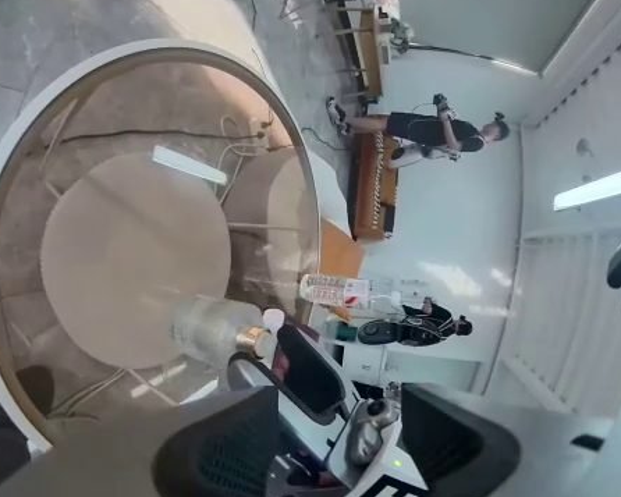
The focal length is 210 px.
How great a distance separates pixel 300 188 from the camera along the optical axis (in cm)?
54.2

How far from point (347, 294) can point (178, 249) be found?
41.9 centimetres

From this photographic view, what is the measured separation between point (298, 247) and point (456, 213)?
126.94 inches

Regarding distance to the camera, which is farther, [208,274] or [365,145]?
[365,145]

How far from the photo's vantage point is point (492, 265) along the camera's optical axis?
2.568 m

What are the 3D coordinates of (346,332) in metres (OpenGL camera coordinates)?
(0.553, -1.334, -3.125)

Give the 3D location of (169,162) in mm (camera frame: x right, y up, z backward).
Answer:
(-316, 199, -428)

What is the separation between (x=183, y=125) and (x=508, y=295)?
412.7 centimetres

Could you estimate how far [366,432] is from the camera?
12.3 cm

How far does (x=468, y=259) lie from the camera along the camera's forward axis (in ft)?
8.936

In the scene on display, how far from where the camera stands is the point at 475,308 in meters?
2.627

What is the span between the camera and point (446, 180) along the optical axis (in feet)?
9.526

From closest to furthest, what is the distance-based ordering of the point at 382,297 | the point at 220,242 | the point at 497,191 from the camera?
the point at 382,297
the point at 220,242
the point at 497,191

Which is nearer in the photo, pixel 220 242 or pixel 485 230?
pixel 220 242

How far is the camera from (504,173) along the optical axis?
2.529 metres

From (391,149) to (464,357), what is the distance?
3.637m

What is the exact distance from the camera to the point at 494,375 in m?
2.284

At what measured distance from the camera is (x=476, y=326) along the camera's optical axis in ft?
8.505

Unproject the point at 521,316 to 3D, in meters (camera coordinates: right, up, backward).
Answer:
(3.188, -0.932, -2.128)

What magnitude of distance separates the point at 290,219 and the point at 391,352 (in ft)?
11.466

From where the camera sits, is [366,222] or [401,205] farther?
[401,205]

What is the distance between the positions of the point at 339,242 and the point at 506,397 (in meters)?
3.656

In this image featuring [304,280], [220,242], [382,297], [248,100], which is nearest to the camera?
[248,100]
